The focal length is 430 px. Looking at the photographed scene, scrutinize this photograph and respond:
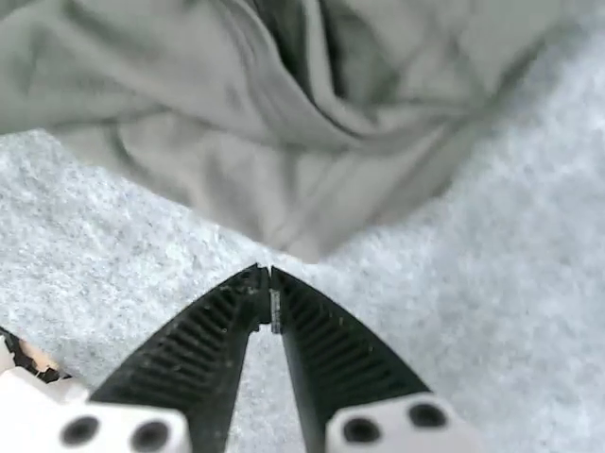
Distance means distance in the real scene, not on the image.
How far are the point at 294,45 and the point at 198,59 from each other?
0.028 meters

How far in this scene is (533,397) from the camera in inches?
8.21

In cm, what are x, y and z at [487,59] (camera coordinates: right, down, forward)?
(5.7, -4.8, 12.9)

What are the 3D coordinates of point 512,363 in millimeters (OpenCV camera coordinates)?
(99, 66, 198)

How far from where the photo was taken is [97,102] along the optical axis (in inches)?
5.37

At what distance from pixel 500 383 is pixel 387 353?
0.144 m

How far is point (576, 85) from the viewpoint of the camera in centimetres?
13.2

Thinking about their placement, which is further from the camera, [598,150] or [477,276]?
[477,276]

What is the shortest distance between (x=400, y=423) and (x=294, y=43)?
10.0 cm

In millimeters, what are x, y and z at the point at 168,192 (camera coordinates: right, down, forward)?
(-51, -11, 171)

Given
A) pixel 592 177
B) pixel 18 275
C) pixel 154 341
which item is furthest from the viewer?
pixel 18 275

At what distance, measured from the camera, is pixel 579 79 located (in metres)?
0.131

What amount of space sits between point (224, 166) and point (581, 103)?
0.377 ft

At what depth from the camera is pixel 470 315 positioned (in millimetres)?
188

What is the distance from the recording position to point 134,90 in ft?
0.436

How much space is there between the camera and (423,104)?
13.7 centimetres

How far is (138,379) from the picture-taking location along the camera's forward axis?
3.39 inches

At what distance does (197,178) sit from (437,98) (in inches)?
3.22

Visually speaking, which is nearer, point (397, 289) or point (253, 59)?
point (253, 59)

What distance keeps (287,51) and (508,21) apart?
0.209ft

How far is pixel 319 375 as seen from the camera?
0.300 feet

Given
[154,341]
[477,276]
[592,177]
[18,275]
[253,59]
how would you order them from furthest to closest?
[18,275]
[477,276]
[592,177]
[253,59]
[154,341]

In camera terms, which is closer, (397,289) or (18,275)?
(397,289)
